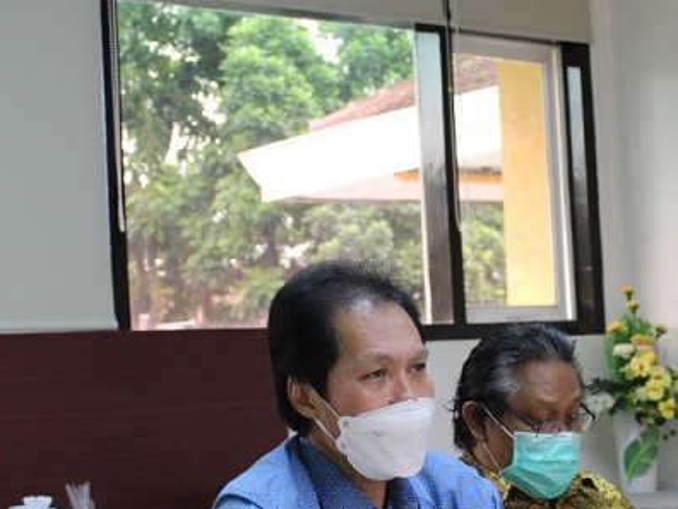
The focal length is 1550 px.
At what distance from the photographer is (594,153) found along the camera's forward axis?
5610mm

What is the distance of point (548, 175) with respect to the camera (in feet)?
18.4

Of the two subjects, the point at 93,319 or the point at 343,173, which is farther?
the point at 343,173

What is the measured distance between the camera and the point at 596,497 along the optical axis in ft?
9.82

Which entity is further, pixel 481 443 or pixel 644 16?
pixel 644 16

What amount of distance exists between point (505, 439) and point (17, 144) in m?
1.91

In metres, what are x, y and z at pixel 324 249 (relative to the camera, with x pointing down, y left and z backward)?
(-0.02, 0.05, -5.18)

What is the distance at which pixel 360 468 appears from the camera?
2.25 metres

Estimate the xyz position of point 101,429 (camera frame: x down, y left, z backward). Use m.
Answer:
(0.49, 0.66, -4.35)

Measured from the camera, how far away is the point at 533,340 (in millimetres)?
2972

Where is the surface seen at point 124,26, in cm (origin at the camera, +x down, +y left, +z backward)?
(-68, 64, -468)

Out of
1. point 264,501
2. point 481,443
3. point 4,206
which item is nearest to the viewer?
point 264,501

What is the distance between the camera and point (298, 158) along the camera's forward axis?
16.8 ft

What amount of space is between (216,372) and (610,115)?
191 centimetres

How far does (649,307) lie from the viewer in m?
5.52

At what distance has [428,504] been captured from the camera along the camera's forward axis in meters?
2.33

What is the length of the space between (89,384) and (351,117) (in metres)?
1.40

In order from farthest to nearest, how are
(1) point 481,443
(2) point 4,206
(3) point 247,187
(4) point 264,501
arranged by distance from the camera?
(3) point 247,187 > (2) point 4,206 > (1) point 481,443 > (4) point 264,501

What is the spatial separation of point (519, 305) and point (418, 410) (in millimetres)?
3221

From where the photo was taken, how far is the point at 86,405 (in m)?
4.33

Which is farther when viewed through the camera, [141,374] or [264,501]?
[141,374]

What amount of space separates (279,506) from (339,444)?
0.16 meters

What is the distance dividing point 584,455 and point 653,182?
3.29ft
